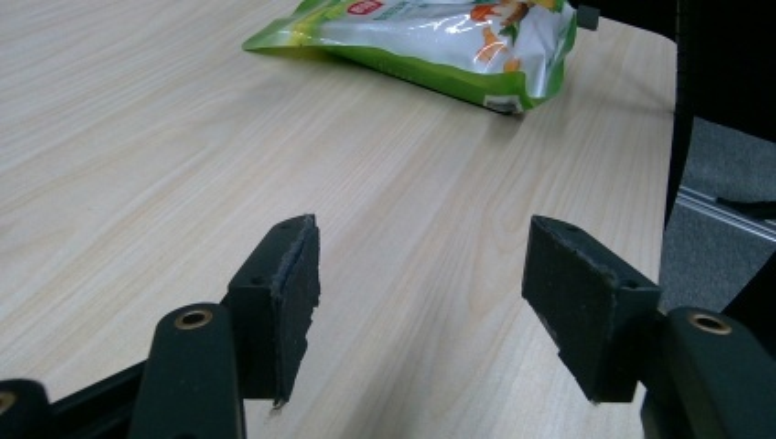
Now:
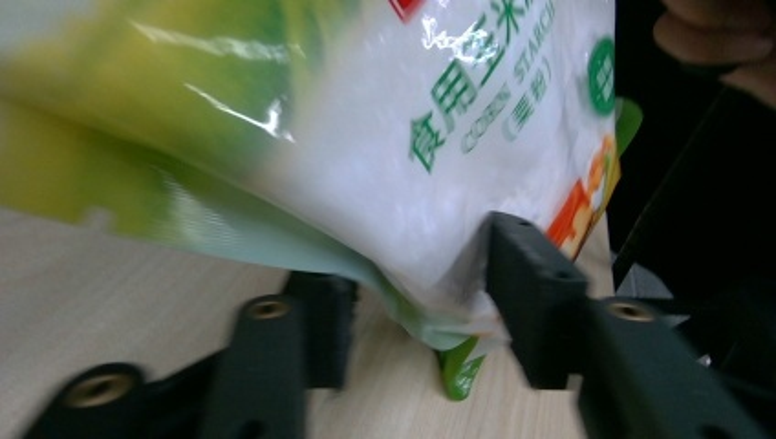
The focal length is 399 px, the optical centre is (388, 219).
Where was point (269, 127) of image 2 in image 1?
out of view
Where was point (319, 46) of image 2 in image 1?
out of view
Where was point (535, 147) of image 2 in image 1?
out of view
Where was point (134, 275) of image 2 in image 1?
[280, 114]
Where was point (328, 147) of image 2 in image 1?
out of view
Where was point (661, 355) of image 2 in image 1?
on the gripper
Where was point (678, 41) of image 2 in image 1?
out of view
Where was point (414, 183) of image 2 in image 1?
out of view
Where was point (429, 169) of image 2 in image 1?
out of view
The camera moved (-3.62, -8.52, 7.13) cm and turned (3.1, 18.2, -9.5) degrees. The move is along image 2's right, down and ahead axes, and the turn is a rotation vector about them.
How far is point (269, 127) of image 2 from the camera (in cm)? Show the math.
In image 1: out of view, so can't triangulate
Estimated depth: about 5.8 cm
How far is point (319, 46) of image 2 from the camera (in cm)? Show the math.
In image 1: out of view, so can't triangulate
Estimated depth: about 6.1 cm
